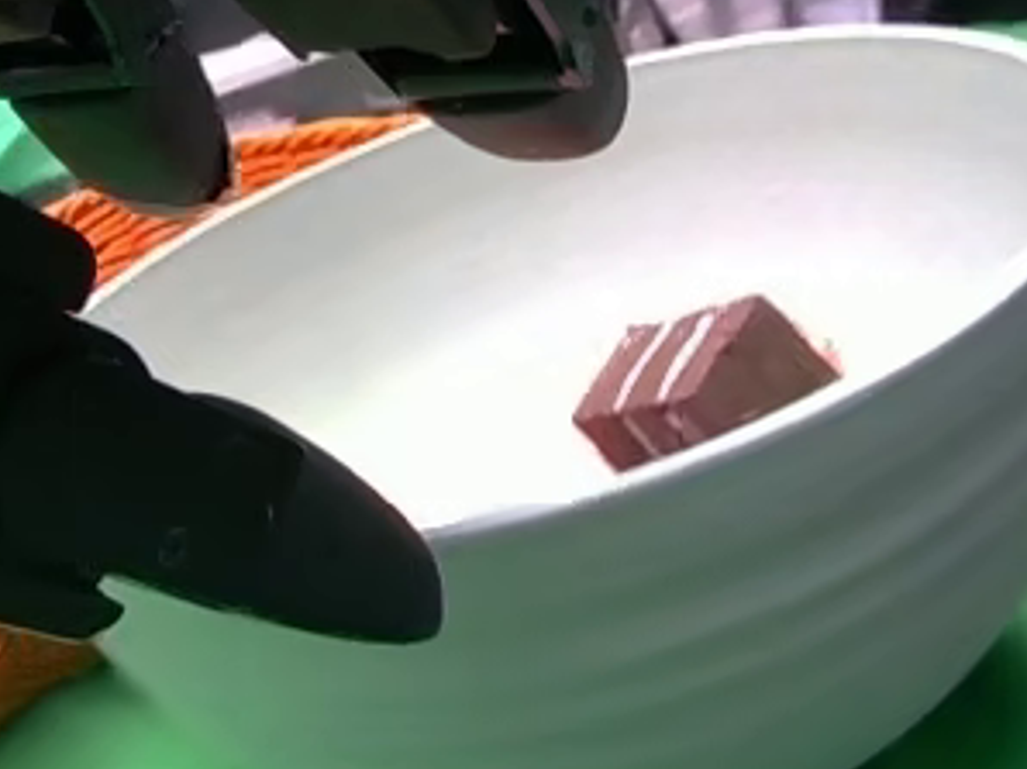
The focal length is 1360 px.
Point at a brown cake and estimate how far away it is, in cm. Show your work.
Location: (701, 374)
Opposite edges: (573, 421), (801, 333)
Size in pixels = √((801 − 573)² + (421 − 333)²) = 244 px
True size ≈ 4.4 cm
Depth = focal length × true size ÷ size in pixels = 1360 × 4.4 ÷ 244 = 24.5 cm
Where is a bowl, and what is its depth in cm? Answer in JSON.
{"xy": [766, 570], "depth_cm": 16.8}
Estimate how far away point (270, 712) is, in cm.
18.7
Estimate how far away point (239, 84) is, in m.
1.22
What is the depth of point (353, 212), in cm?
33.7
